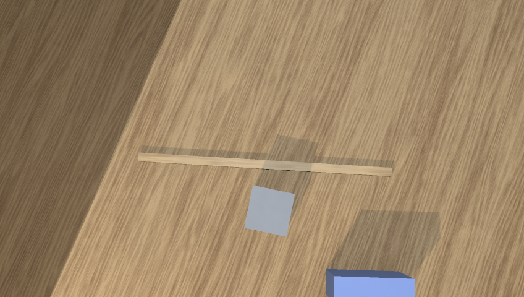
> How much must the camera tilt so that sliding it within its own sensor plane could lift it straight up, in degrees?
82
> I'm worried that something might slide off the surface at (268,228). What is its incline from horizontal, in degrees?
0
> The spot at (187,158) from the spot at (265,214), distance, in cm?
9.2
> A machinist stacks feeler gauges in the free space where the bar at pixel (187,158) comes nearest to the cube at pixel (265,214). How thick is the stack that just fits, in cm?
1.7
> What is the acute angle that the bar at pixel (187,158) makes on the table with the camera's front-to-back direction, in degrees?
88
